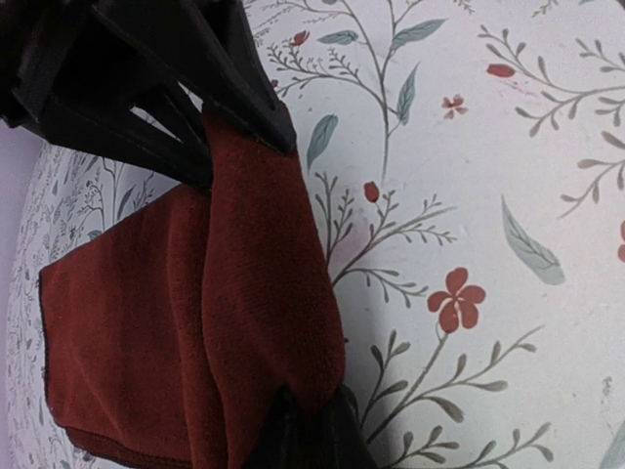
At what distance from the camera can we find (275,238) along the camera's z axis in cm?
9.4

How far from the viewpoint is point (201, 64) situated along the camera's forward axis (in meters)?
0.08

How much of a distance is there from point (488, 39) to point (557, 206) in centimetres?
7.5

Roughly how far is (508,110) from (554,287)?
6.2 centimetres

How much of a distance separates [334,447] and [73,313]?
0.21 m

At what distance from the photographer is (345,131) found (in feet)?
0.42

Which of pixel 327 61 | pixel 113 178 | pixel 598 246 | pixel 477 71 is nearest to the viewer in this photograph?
pixel 598 246

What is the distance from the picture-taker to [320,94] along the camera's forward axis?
142 millimetres

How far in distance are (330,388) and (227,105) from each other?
86mm

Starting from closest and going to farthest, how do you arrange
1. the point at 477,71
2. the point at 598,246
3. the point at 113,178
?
the point at 598,246, the point at 477,71, the point at 113,178

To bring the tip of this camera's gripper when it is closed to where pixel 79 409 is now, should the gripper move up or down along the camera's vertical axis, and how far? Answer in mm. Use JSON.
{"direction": "down", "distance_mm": 65}

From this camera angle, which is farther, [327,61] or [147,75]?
[327,61]

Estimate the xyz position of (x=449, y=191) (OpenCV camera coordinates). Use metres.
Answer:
(0.046, -0.013, 0.102)

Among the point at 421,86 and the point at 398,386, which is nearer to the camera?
the point at 398,386

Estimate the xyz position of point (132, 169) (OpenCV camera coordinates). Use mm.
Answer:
(-128, -43, 213)

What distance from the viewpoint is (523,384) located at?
74 millimetres

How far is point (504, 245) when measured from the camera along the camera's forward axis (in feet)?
0.29

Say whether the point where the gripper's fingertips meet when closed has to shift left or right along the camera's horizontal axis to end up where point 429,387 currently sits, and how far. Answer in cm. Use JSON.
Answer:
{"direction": "right", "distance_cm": 3.5}

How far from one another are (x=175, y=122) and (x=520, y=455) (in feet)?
0.57

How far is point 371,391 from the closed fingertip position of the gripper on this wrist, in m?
0.02

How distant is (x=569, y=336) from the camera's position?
0.07m

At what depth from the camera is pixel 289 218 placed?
0.322 ft

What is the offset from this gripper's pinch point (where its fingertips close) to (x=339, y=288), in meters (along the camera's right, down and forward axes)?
(0.010, -0.032, 0.018)

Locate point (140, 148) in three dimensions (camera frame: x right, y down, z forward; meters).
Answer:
(-0.058, -0.028, 0.101)

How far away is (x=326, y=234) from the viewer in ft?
0.40

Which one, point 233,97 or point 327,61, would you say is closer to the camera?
point 233,97

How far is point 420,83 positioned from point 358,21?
2.29 inches
